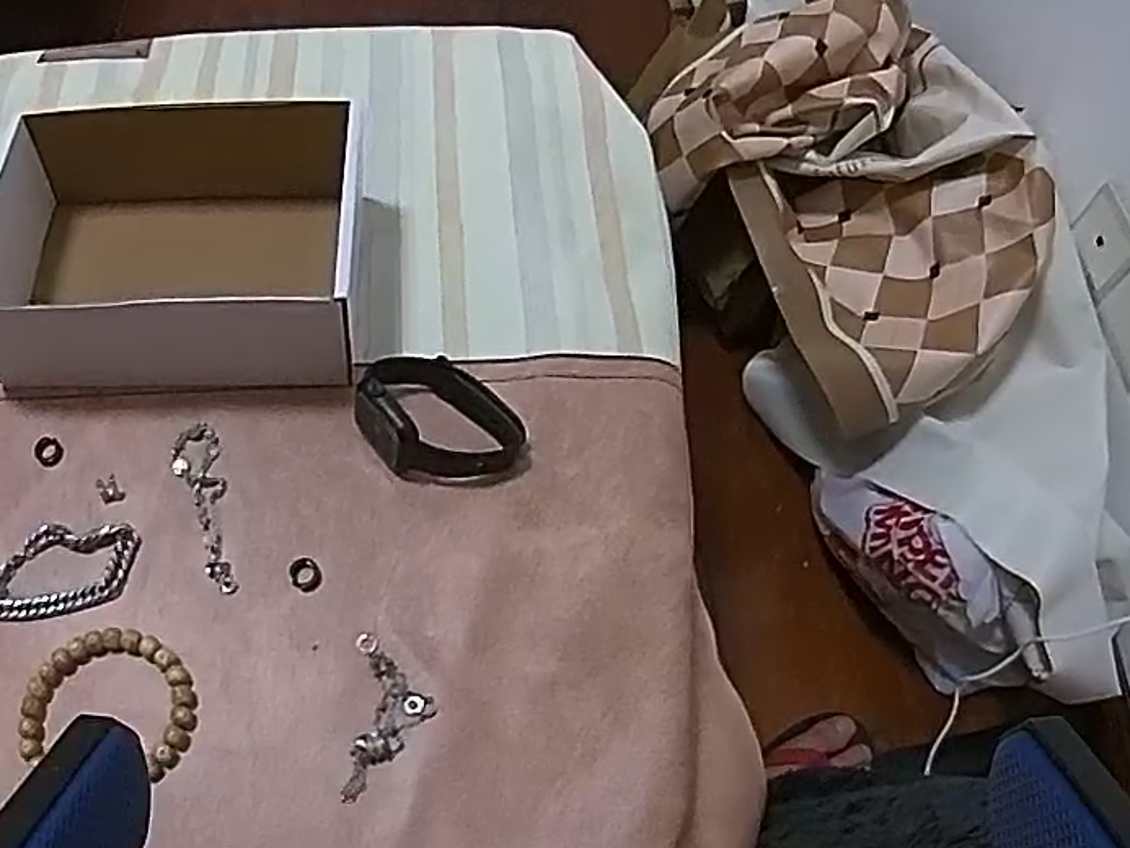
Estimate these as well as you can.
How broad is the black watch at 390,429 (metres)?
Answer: I'd say 0.071 m.
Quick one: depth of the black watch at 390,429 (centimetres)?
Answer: Close to 41.6 cm.
